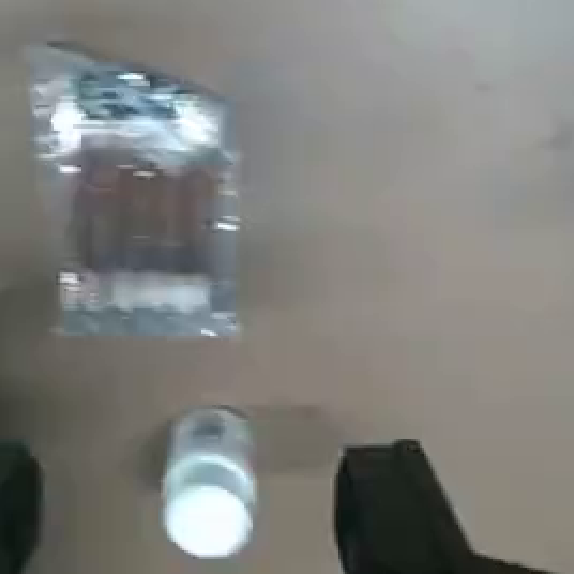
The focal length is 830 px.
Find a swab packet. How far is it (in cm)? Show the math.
Position in the image: (131, 210)
Edges: (132, 62), (141, 332)
Apparent span = √((141 - 132)² + (332 - 62)²) = 270 px
Real span ≈ 11.0 cm
Depth = focal length · real span / apparent span = 830 · 11.0 / 270 = 33.8 cm
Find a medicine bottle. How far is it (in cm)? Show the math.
Position in the image: (206, 482)
Edges: (161, 482), (255, 482)
Apparent span = 255 - 161 = 94 px
Real span ≈ 3.6 cm
Depth = focal length · real span / apparent span = 830 · 3.6 / 94 = 31.8 cm
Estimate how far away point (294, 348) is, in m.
0.344
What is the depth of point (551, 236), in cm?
33.2
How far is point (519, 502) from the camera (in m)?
0.363
